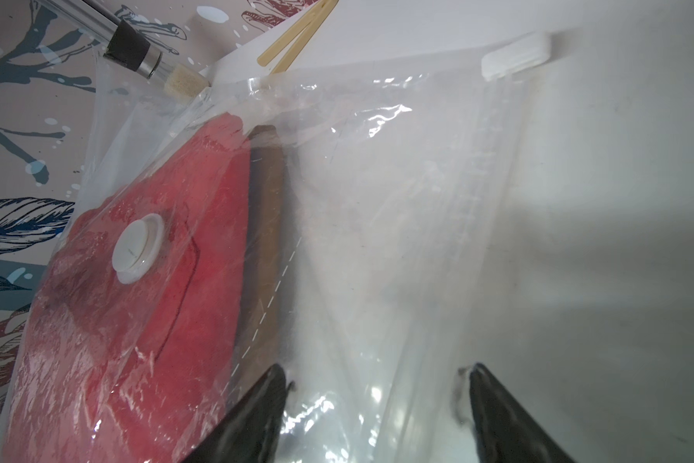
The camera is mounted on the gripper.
For the round white valve at pixel x=140, y=238 to switch to the other side of the gripper, must it move right or left in the camera's view?

Right

Suppose someone nudged the round white valve at pixel x=140, y=238 farther from the gripper. In the camera's view, would it shift right or left?

Left

Suppose the red cloth at pixel x=125, y=365 gets bumped leftward in the photo. Does that move it toward the centre?

No

